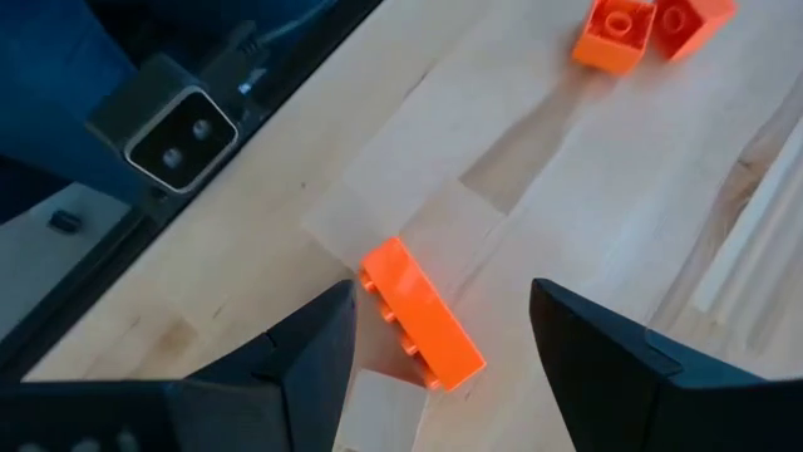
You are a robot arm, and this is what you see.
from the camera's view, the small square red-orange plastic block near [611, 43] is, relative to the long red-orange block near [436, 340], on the right.
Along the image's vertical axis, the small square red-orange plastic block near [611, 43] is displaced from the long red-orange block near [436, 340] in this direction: up.
